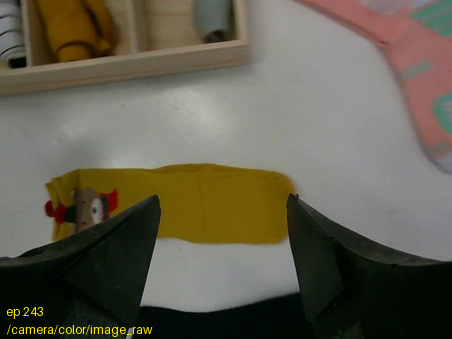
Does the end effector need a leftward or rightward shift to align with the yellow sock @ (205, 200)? left
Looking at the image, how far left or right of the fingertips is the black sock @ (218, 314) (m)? left 0.009 m
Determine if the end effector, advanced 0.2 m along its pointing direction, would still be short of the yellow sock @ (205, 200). nope
